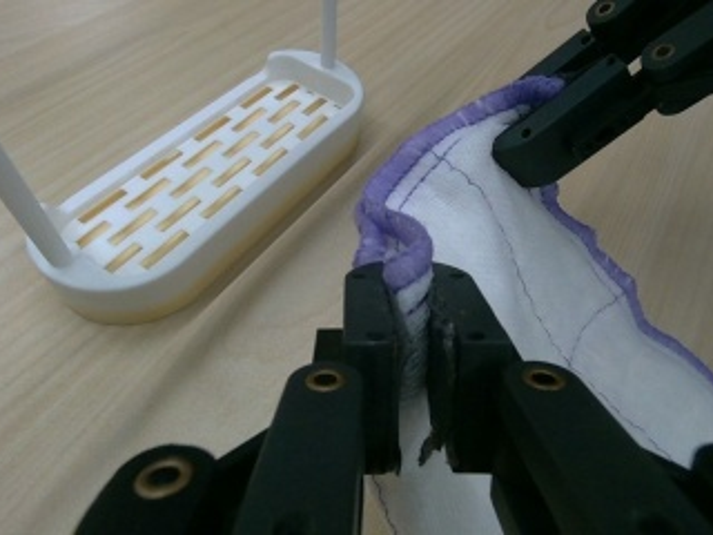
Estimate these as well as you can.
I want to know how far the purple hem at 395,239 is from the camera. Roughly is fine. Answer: 11 centimetres
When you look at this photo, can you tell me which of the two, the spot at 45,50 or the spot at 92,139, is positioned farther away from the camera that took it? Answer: the spot at 45,50
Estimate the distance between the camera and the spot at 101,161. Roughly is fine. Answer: 23 centimetres
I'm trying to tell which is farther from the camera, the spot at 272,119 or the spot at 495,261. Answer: the spot at 272,119
